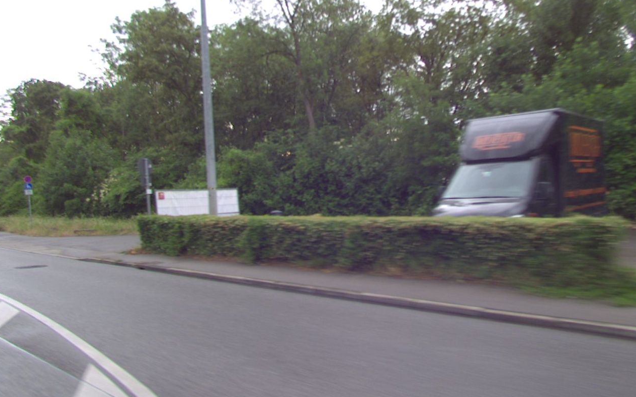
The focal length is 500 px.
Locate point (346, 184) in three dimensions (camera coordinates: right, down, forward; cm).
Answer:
(147, -67, 2561)

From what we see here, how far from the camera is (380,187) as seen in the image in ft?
84.3

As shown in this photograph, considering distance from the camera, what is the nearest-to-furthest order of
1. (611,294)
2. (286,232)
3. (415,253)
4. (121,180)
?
(611,294) → (415,253) → (286,232) → (121,180)

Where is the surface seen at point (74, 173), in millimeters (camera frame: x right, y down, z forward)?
(-17997, -1789, 38349)

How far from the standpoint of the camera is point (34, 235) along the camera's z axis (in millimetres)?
31313

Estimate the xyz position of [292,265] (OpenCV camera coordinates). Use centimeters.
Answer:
(-56, 145, 1117)

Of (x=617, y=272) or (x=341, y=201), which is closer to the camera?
(x=617, y=272)

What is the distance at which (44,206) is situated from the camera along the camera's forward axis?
42.0 metres

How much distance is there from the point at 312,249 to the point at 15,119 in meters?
68.4

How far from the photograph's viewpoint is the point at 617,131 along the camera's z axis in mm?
16790

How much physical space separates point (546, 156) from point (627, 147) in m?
9.50

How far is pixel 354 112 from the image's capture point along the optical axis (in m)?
32.2

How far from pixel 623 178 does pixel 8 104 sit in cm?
7929

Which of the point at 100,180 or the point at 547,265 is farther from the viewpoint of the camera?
the point at 100,180

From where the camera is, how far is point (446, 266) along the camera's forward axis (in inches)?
335

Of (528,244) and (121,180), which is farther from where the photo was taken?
(121,180)

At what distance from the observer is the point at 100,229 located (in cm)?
3032

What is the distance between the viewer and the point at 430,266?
886 centimetres

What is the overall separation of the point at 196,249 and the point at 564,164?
372 inches

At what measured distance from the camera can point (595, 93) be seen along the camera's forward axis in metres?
17.9

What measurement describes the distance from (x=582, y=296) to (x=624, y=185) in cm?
1351

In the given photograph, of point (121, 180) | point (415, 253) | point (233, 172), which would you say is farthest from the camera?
point (121, 180)

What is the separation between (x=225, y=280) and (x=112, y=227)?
78.2 feet
